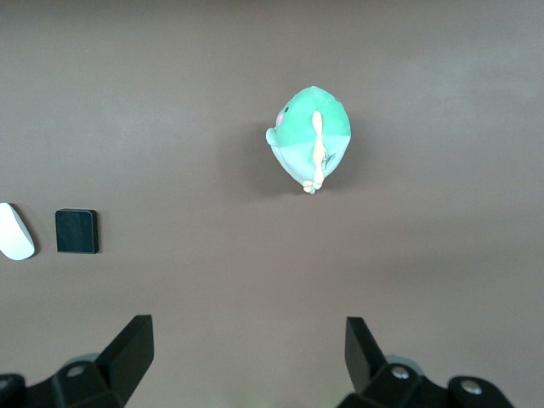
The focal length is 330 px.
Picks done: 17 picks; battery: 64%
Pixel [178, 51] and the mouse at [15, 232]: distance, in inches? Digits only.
18.3

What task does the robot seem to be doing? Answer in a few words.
Reaching for a plush toy

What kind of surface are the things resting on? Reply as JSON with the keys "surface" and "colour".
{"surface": "plain, smooth flat surface", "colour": "greyish beige"}

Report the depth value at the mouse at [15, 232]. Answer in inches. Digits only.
24.7

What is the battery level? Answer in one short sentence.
The battery is at 64%.

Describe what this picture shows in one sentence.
Two black gripper fingers point towards a plain surface holding a green and pale blue plush toy, a small dark square object and a smooth white object at the left edge.

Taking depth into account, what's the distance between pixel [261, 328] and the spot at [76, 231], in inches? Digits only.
15.8

